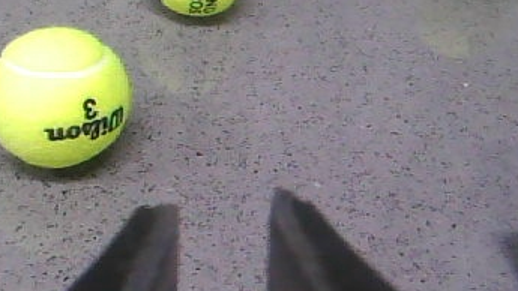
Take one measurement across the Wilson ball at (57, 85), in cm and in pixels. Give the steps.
Actual size ≈ 6.5 cm
Edges: (57, 27), (57, 167)
Size in pixels = 167 - 27 = 140 px
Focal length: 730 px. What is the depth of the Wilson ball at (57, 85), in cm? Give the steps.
Distance from the camera = focal length * actual size / size in pixels = 730 * 6.5 / 140 = 33.9 cm
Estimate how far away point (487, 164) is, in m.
0.414
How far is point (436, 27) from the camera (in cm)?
52.4
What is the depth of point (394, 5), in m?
0.542
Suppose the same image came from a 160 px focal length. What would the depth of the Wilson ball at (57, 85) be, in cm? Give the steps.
Distance from the camera = focal length * actual size / size in pixels = 160 * 6.5 / 140 = 7.4 cm
